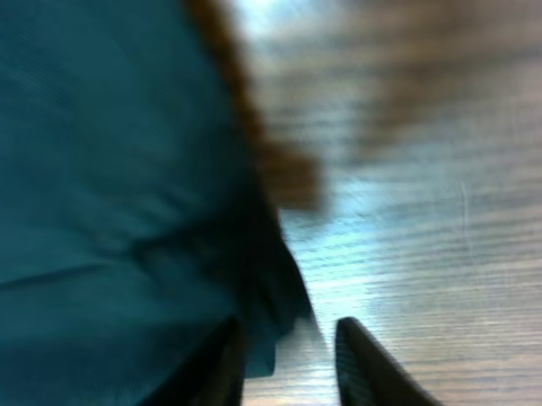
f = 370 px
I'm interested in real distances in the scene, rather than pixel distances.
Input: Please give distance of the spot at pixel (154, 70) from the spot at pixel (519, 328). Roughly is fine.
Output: 0.17 meters.
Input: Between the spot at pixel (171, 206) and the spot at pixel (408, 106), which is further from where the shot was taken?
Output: The spot at pixel (171, 206).
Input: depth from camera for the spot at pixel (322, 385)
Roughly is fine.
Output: 0.20 meters.
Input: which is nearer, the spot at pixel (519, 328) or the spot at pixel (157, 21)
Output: The spot at pixel (157, 21).
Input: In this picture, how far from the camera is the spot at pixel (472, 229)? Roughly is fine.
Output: 0.12 meters.
